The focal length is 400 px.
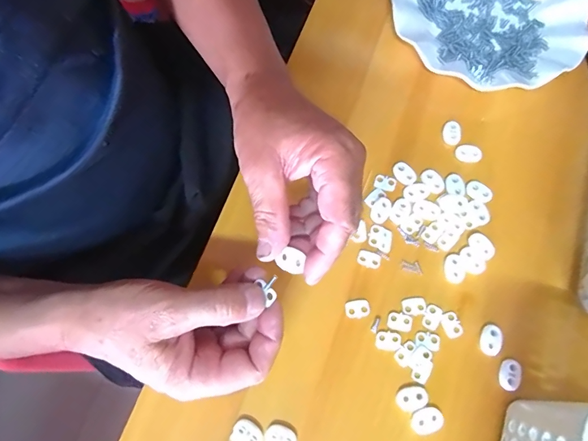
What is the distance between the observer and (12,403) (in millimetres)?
848

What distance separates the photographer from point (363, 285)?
1.071 feet

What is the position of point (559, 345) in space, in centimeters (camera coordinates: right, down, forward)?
(20.9, 9.8, 31.8)

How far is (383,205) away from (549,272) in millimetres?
146

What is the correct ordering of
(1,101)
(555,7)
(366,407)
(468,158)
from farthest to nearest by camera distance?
(555,7) → (468,158) → (366,407) → (1,101)

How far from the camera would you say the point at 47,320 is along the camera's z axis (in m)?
0.239

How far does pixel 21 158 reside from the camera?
10.49 inches

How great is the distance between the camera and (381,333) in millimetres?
313

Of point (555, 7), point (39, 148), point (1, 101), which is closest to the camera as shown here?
point (1, 101)

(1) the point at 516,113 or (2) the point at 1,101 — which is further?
(1) the point at 516,113

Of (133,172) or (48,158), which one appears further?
(133,172)

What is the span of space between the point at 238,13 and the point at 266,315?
215 millimetres

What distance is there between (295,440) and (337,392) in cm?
4.5

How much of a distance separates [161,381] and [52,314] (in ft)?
0.257

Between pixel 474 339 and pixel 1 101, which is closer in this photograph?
pixel 1 101

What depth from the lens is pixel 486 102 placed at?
0.394m

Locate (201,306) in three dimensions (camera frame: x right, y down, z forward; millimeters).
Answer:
(-54, 50, 233)

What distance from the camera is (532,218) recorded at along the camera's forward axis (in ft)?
1.136

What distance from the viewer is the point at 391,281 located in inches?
12.90

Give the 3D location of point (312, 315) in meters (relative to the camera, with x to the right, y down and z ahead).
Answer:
(0.015, 0.076, 0.320)

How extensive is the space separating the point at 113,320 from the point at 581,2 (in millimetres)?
489

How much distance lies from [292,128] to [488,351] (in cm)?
22.8

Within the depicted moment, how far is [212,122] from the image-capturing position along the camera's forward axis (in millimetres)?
419
